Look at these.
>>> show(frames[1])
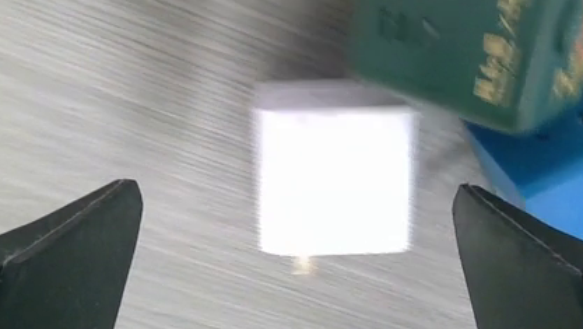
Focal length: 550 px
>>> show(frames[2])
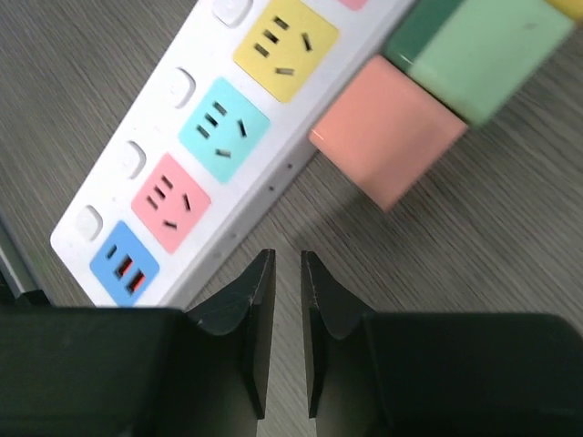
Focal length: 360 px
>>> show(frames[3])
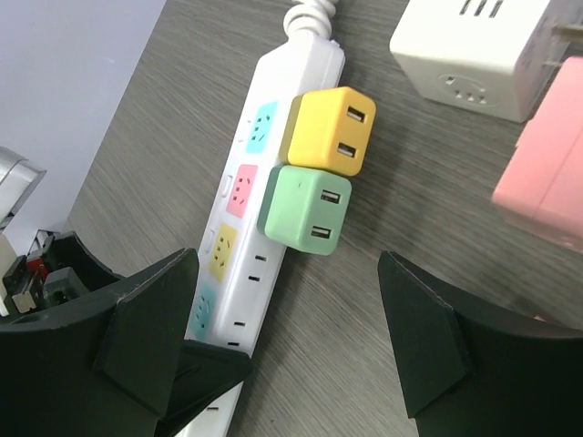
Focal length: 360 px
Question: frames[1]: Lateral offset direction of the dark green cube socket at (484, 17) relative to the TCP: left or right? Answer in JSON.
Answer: {"result": "right"}

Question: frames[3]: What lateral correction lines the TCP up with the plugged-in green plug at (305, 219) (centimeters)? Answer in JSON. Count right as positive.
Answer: {"right_cm": 0.9}

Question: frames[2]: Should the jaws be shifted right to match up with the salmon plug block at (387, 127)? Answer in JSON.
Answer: {"result": true}

